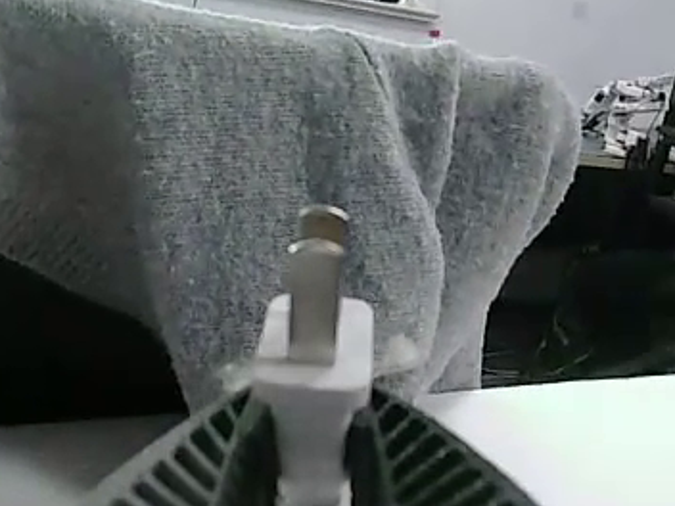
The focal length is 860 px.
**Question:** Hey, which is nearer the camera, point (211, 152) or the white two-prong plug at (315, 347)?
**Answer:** the white two-prong plug at (315, 347)

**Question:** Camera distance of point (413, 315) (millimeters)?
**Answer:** roughly 430 mm

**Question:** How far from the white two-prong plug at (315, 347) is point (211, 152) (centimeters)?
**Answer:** roughly 30.1 cm

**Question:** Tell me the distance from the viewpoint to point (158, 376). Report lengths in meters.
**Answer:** roughly 0.530 m

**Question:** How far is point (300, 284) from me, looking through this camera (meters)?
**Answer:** roughly 0.118 m

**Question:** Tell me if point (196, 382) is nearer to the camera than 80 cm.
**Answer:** yep

